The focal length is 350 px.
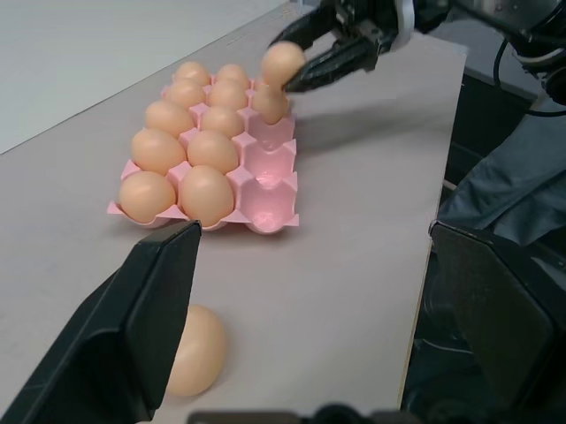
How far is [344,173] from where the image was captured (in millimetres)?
326

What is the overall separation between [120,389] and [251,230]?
198 millimetres

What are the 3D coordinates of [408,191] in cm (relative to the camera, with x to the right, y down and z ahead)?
(11.3, -2.2, 31.5)

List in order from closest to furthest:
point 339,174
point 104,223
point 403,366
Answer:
point 403,366, point 104,223, point 339,174

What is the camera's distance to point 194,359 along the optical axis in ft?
0.567

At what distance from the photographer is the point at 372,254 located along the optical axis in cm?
25.9

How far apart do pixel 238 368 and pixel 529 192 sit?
1081mm

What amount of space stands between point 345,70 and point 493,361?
9.96 inches

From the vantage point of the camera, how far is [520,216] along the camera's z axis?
1.045 meters

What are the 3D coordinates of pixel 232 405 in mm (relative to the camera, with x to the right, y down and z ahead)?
(-26, 99, 180)

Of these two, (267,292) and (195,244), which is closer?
(195,244)

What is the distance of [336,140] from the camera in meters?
0.365

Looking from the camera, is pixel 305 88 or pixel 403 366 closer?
pixel 403 366

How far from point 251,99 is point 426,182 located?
0.185m

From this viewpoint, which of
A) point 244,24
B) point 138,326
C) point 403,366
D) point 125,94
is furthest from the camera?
point 244,24

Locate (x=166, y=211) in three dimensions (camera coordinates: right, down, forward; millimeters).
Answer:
(-80, -3, 240)

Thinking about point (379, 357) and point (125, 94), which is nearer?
point (379, 357)

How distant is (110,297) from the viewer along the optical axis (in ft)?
0.214

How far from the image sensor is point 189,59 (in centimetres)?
47.2

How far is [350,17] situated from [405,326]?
0.244 metres

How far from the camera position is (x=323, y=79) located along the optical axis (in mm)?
280

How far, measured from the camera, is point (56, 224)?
0.253 m

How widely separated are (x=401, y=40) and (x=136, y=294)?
292 mm
